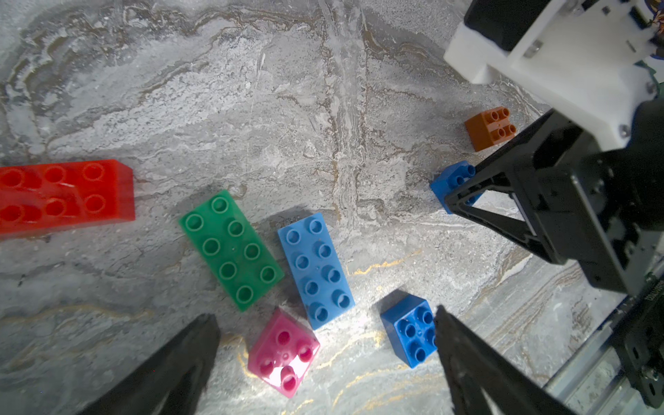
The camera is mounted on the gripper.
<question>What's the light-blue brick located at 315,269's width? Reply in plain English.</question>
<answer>The light-blue brick located at 315,269 is roughly 3.2 cm across.</answer>
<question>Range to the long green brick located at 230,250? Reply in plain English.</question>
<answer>The depth at the long green brick located at 230,250 is 13.9 cm.</answer>
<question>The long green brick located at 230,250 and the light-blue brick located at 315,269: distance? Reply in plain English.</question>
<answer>The estimated distance from the light-blue brick located at 315,269 to the long green brick located at 230,250 is 5.4 cm.</answer>
